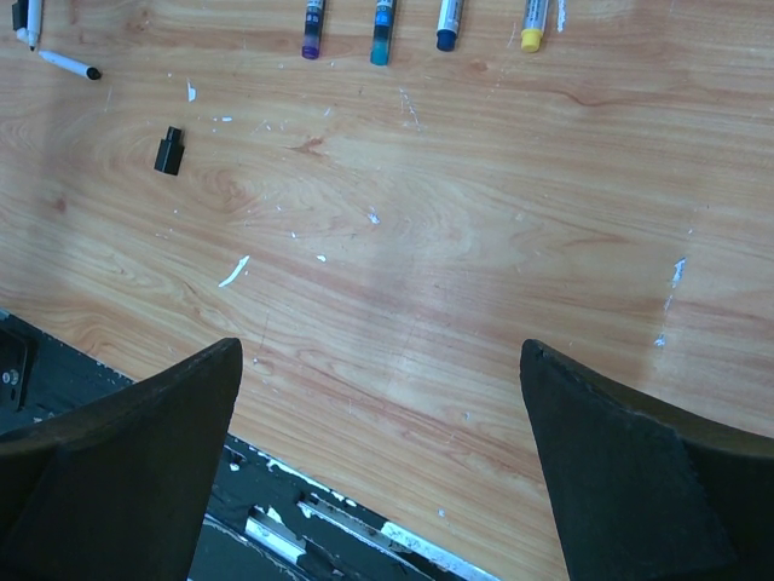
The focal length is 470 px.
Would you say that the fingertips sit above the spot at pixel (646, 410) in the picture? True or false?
True
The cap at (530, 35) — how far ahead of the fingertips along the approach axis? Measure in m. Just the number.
0.162
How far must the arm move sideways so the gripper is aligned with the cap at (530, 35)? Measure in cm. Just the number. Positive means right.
7.9
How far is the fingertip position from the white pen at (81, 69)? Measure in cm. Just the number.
38.7
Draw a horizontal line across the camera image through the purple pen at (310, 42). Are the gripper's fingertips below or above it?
Below
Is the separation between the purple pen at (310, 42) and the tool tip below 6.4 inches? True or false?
False
